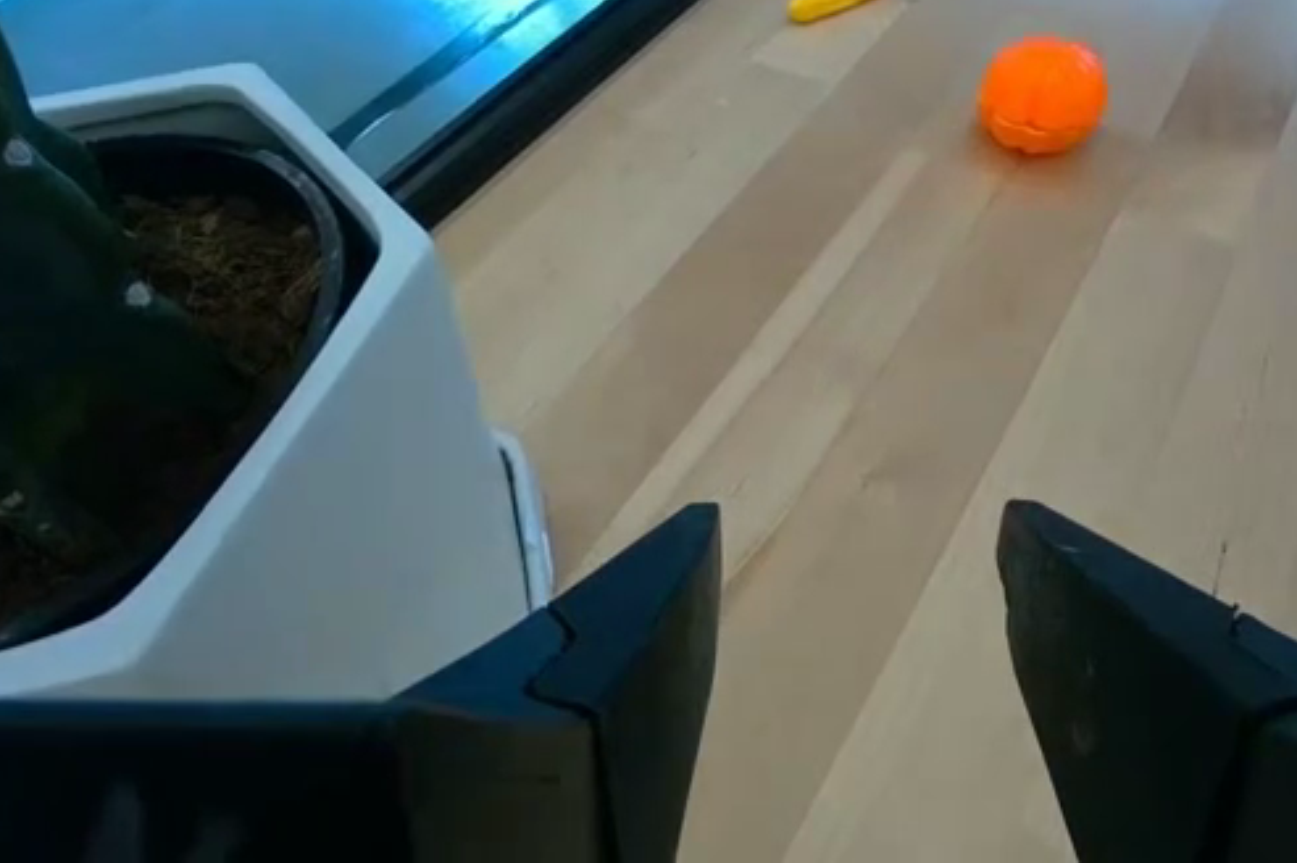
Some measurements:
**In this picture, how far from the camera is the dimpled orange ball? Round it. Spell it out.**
fourteen inches

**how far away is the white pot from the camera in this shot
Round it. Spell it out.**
six inches

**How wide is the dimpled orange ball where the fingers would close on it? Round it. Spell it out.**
two inches

